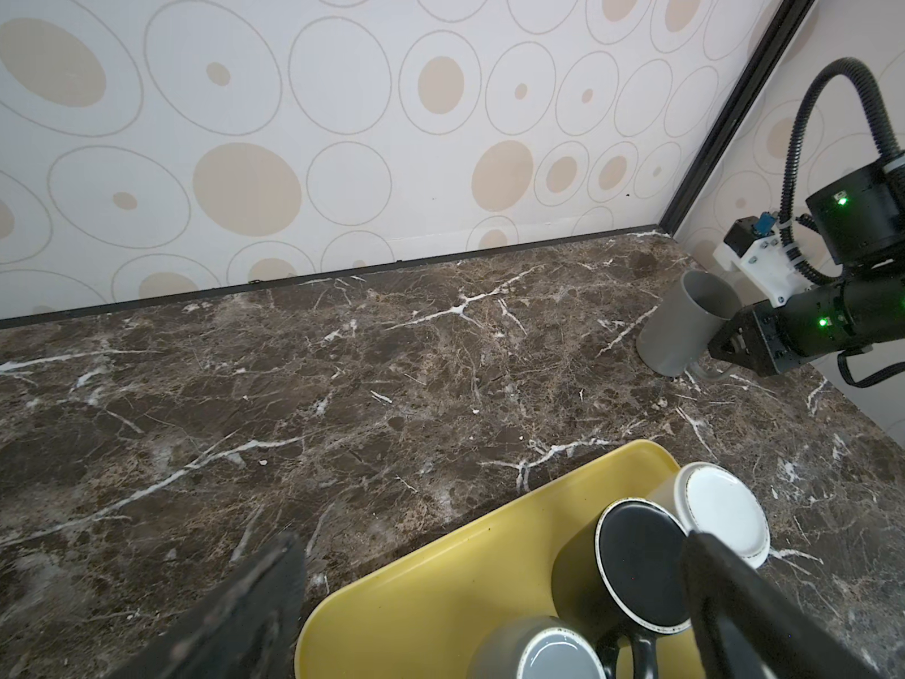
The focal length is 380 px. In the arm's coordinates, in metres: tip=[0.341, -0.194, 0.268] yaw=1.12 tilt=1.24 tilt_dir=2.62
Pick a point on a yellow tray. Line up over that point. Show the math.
Yellow tray: at (407, 623)
Spot straight below the gripper: (424, 674)
Gap right in the picture ≈ -0.017 m
Gap up in the picture ≈ 0.027 m
Picture right, in the arm's axes = (cos(yaw), sin(yaw)) = (cos(1.12), sin(1.12)) = (0.436, 0.900)
Picture up, in the arm's axes = (-sin(yaw), cos(yaw)) = (-0.900, 0.436)
Move = gap right * picture right + gap up * picture up = -0.017 * (0.436, 0.900) + 0.027 * (-0.900, 0.436) = (-0.032, -0.004) m
Goal = tip + move = (0.341, -0.194) + (-0.032, -0.004) = (0.309, -0.198) m
Length of the move = sqrt((-0.032)^2 + (-0.004)^2) = 0.032 m
Already lined up (within 0.02 m)? 0.032 >= 0.02, so no
